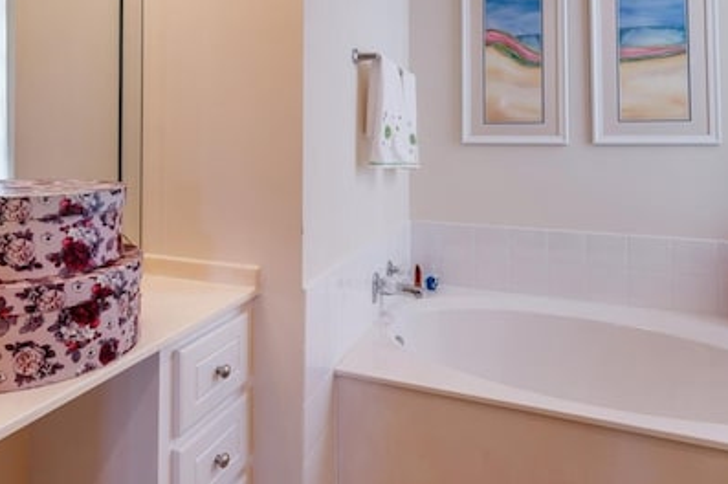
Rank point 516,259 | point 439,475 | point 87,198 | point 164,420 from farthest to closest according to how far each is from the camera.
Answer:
point 516,259 → point 439,475 → point 164,420 → point 87,198

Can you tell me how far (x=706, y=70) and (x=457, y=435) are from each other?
5.47 ft

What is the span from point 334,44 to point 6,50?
0.85 m

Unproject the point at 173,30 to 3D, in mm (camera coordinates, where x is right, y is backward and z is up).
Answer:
(-532, -1292, 589)

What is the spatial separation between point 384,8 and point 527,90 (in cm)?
74

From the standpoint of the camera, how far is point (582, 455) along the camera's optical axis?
142cm

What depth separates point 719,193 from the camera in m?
2.08

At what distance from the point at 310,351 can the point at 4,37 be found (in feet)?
3.38

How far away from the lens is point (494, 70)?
2241 mm

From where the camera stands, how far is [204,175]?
4.33 ft

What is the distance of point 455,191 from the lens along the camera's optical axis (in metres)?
2.39

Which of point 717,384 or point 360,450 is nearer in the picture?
point 360,450

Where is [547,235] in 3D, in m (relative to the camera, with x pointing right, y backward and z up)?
(0.78, -2.30, 0.04)

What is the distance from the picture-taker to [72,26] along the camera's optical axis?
1.19m

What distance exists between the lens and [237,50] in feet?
4.10

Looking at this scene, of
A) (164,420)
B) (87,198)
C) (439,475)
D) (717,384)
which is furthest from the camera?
(717,384)

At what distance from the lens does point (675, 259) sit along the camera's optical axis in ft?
7.11

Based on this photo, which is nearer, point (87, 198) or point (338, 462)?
point (87, 198)

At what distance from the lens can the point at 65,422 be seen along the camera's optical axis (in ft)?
3.78

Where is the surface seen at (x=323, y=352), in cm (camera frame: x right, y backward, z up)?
(-12, -148, -31)

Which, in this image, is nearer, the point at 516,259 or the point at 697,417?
the point at 697,417

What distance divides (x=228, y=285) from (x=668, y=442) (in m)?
1.15

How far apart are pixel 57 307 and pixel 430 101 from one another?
6.36 ft
